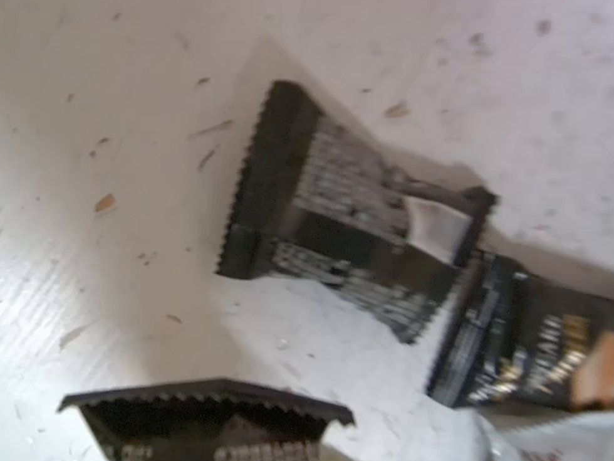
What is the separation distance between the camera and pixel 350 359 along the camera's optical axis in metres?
0.15

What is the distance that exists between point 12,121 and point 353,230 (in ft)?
0.31

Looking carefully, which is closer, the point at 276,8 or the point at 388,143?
the point at 276,8

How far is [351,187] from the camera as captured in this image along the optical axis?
115 mm

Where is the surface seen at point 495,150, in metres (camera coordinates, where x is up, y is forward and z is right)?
(0.025, 0.158, 0.060)

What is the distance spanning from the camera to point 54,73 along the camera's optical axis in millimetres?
102

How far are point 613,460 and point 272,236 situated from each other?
6.01 inches

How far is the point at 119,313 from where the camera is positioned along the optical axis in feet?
0.39

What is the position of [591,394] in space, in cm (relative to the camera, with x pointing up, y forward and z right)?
(-5.5, 17.2, 9.8)

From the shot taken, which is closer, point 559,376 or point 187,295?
point 187,295

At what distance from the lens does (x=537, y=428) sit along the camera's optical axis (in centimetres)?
16.8

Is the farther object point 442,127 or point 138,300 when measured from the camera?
point 442,127

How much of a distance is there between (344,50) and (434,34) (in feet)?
0.10

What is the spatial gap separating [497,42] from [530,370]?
10.1 cm

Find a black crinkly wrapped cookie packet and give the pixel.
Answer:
(204,419)

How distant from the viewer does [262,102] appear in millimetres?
125

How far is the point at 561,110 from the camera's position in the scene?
0.537 ft

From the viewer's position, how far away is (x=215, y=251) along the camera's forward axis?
0.416ft
